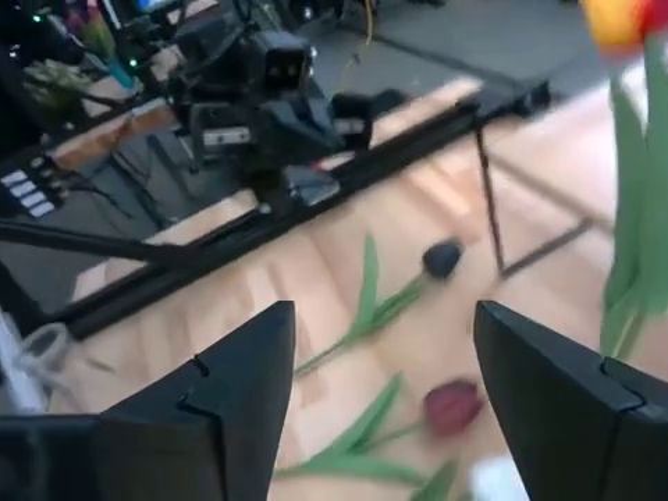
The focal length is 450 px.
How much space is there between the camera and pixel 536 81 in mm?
664

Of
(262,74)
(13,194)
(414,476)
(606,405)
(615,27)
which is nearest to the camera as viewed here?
(606,405)

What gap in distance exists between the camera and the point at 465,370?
0.382m

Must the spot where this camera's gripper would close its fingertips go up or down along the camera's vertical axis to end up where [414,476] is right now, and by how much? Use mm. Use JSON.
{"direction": "down", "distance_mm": 150}

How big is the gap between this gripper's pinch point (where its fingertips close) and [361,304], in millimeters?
365

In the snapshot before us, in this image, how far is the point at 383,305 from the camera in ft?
1.531

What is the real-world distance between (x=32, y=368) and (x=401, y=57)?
345.6 cm

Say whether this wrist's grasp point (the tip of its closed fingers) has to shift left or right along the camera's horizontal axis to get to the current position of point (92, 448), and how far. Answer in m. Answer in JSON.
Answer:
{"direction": "left", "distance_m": 0.034}

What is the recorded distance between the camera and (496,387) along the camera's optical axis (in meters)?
0.091

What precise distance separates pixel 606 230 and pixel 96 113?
1.682 metres

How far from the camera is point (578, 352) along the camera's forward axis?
73mm

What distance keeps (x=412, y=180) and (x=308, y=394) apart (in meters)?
0.337

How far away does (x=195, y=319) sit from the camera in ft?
1.871

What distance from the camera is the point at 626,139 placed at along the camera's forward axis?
0.519ft

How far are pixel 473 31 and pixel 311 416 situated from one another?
3539 mm

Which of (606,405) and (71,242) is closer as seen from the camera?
(606,405)

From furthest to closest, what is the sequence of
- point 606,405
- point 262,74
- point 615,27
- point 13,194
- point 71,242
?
point 13,194 > point 71,242 > point 262,74 > point 615,27 > point 606,405

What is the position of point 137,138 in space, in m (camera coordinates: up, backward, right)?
(0.356, -1.453, -0.623)

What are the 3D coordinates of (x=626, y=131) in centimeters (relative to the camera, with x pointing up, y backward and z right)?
(4.3, -15.8, 10.7)

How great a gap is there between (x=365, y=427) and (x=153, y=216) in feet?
5.054

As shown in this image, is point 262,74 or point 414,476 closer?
point 414,476

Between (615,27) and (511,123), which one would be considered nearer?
(615,27)

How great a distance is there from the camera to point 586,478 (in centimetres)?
6.3

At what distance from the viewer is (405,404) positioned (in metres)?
0.380

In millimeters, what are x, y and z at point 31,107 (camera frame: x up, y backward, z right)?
(463, -1490, -981)

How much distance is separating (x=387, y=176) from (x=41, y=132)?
141.7 centimetres

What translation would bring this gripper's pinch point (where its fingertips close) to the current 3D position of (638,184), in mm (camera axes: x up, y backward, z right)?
(41, -46, 93)
